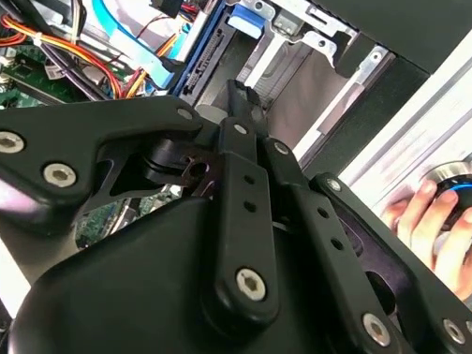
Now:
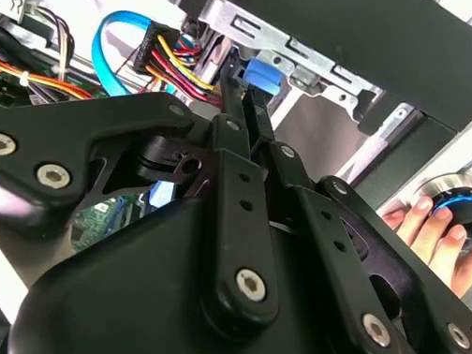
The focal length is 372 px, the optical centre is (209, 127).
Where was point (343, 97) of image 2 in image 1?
[322, 43]
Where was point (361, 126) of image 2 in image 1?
[338, 70]
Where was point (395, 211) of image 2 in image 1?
[399, 201]
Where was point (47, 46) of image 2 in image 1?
[63, 22]
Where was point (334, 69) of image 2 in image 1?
[310, 10]
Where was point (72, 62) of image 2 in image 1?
[85, 36]
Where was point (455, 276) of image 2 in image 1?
[463, 266]
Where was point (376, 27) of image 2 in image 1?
out of view
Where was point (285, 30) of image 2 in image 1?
out of view
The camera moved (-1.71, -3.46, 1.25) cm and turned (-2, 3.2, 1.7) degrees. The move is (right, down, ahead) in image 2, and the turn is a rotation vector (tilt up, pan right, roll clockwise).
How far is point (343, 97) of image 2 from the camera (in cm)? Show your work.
Match in image 1: (322, 43)
Lens distortion: small
With the camera's turn undone = (322, 43) rotated by (2, -3.2, -1.7) degrees = (298, 28)
Disparity in y = 28 - 97 = -69 px
Pixels from centre = 28 - 127 = -99 px
Depth = (focal length * move down - pixels from centre * move ahead) / disparity = (372 * (-3.46) - (-99) * 1.25) / (-69) = (-1287.12 - (-123.75)) / (-69) = -1163.37 / (-69) = 16.9 cm
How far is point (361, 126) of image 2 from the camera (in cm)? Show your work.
Match in image 1: (338, 70)
Lens distortion: small
With the camera's turn undone = (338, 70) rotated by (2, -3.2, -1.7) degrees = (314, 54)
Disparity in y = 54 - 126 = -72 px
Pixels from centre = 54 - 127 = -73 px
Depth = (focal length * move down - pixels from centre * move ahead) / disparity = (372 * (-3.46) - (-73) * 1.25) / (-72) = (-1287.12 - (-91.25)) / (-72) = -1195.87 / (-72) = 16.6 cm
